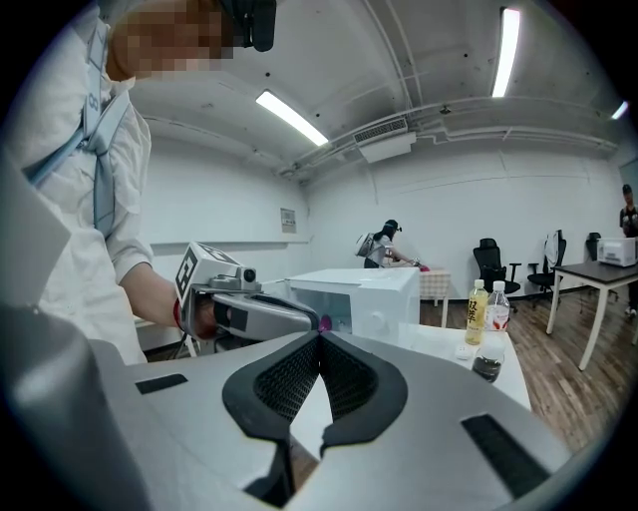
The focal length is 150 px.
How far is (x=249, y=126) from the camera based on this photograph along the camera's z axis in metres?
1.866

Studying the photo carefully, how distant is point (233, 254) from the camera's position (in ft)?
7.928

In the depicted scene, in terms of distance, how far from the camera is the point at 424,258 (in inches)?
96.80

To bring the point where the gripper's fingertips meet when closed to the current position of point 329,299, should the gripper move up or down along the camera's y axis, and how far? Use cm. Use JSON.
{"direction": "down", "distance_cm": 16.8}

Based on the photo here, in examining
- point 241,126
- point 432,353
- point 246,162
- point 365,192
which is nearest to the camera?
point 432,353

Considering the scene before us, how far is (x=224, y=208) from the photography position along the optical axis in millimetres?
2221

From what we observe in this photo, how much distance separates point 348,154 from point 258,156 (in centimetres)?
192.7

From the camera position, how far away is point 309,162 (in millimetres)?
2913

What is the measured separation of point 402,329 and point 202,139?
321.3 centimetres

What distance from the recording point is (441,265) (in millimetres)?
2282

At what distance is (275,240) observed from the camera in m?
3.070

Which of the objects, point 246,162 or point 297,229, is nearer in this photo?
point 246,162

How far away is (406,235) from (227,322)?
3.091 m

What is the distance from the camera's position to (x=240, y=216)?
2460mm

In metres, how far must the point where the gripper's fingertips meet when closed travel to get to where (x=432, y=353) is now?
0.537

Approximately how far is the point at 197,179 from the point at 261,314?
2826 millimetres

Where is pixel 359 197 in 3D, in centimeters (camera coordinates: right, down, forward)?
(88.2, -131.7, 307.1)

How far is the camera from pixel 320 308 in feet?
2.377

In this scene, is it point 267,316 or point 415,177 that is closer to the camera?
point 267,316

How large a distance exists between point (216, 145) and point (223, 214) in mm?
1233

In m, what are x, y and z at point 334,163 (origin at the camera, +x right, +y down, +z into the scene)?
(0.373, -2.262, 3.232)

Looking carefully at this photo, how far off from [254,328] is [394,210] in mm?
3169

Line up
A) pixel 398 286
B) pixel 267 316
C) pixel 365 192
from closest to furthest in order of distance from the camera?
1. pixel 267 316
2. pixel 398 286
3. pixel 365 192

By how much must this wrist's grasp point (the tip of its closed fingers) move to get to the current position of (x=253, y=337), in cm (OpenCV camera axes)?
(-5.3, 2.1, 1.6)

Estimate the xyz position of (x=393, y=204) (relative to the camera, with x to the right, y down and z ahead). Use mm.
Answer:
(1474, -1060, 2699)

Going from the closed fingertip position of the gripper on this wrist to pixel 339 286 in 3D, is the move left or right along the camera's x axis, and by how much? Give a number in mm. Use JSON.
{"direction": "right", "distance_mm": 68}

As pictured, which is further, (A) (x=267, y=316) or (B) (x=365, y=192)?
(B) (x=365, y=192)
